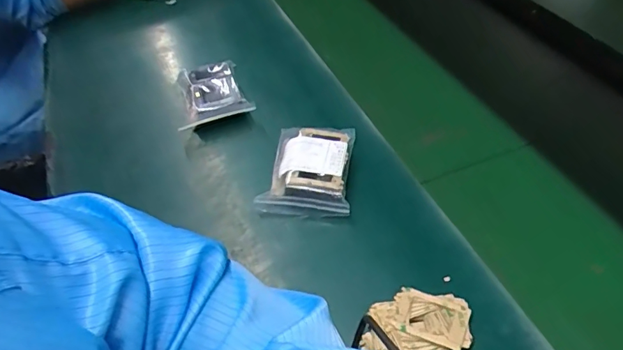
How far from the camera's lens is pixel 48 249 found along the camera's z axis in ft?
0.772

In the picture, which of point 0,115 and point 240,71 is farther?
point 0,115

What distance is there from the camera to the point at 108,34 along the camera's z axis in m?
0.775

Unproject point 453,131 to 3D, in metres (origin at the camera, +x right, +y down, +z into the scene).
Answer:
(0.354, -0.109, 1.165)

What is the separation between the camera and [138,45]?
0.731m

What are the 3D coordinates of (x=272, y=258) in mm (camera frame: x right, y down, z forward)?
(-36, 76, 426)

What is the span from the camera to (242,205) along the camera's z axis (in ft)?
1.522

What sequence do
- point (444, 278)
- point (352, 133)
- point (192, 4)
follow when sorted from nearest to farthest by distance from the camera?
point (444, 278) → point (352, 133) → point (192, 4)

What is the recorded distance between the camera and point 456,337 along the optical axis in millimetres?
346

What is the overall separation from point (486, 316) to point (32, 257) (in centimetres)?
31.1

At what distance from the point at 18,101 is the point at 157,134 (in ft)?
2.016

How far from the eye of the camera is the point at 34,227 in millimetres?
240

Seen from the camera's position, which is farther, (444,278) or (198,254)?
(444,278)

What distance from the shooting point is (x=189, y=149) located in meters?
0.546

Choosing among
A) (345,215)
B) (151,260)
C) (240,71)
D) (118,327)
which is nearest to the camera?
(118,327)

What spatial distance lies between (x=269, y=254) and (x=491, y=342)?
0.647 ft

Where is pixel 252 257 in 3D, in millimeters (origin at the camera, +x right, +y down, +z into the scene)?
(-54, 75, 428)

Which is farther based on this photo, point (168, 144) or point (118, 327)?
point (168, 144)

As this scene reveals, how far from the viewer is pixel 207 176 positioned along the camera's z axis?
1.674ft

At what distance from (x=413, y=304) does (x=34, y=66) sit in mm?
956

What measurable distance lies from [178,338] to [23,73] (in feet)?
3.070

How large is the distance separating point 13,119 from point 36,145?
0.071m

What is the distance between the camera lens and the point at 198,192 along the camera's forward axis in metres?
0.504
